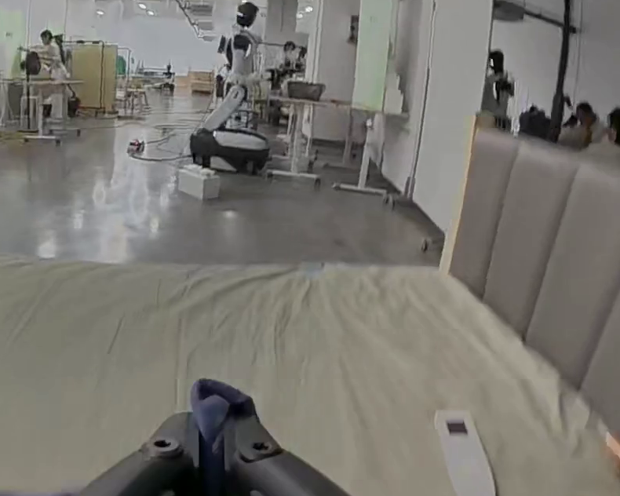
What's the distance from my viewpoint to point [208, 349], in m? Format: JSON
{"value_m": 0.650}
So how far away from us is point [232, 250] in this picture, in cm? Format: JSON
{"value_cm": 229.3}
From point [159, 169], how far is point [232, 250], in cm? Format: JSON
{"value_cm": 186.8}
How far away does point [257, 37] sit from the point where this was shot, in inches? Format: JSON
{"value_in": 143.5}
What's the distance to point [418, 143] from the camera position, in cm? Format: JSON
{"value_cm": 335.0}
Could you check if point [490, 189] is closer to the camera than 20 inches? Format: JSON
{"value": false}
